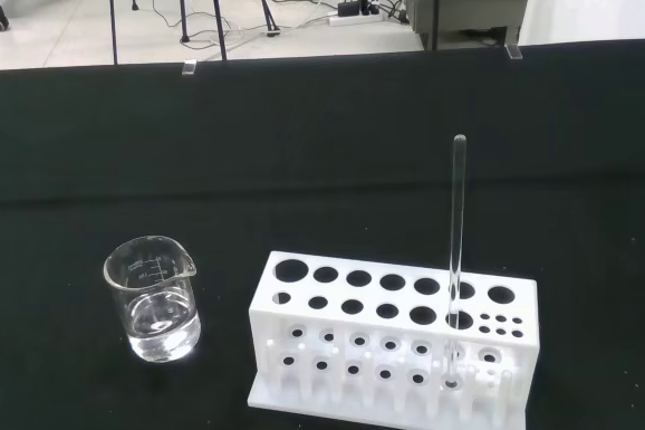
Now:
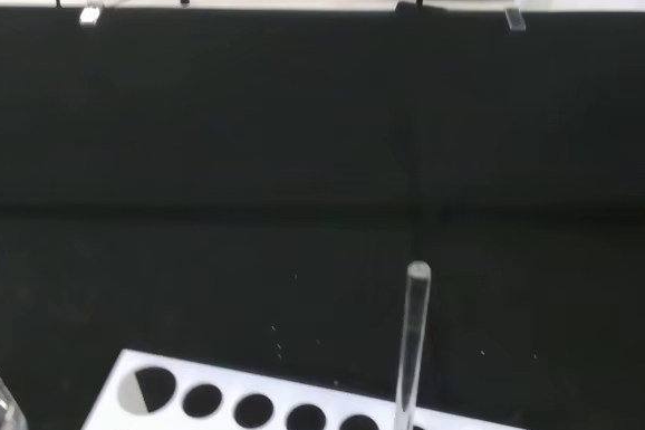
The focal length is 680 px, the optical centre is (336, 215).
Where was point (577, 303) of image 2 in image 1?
[571, 235]
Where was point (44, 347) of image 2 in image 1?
[200, 277]
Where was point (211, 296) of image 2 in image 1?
[309, 243]
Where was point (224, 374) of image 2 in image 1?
[337, 261]
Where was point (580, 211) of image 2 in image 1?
[571, 179]
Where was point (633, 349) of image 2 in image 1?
[612, 261]
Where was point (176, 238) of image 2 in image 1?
[279, 209]
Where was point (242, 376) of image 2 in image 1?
[349, 262]
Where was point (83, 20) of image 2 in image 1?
[184, 71]
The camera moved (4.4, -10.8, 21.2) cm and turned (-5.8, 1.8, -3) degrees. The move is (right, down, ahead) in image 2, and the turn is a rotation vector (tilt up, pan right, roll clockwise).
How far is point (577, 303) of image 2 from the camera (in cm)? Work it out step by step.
Match in image 1: (571, 235)
Lens distortion: small
With the camera's turn undone = (571, 235) rotated by (5.8, -1.8, 3) degrees = (548, 178)
Disparity in y = 178 − 303 = -125 px
Pixels from centre = 178 − 215 = -37 px
Depth = (focal length × move down − pixels from centre × move ahead) / disparity = (680 × (-10.8) − (-37) × 21.2) / (-125) = (-7344 − (-784.4)) / (-125) = -6559.6 / (-125) = 52.5 cm
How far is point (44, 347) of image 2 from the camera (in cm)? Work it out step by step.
Match in image 1: (200, 277)
Lens distortion: small
With the camera's turn undone = (200, 277) rotated by (5.8, -1.8, 3) degrees = (177, 200)
Disparity in y = 200 − 347 = -147 px
Pixels from centre = 200 − 215 = -15 px
Depth = (focal length × move down − pixels from centre × move ahead) / disparity = (680 × (-10.8) − (-15) × 21.2) / (-147) = (-7344 − (-318)) / (-147) = -7026 / (-147) = 47.8 cm
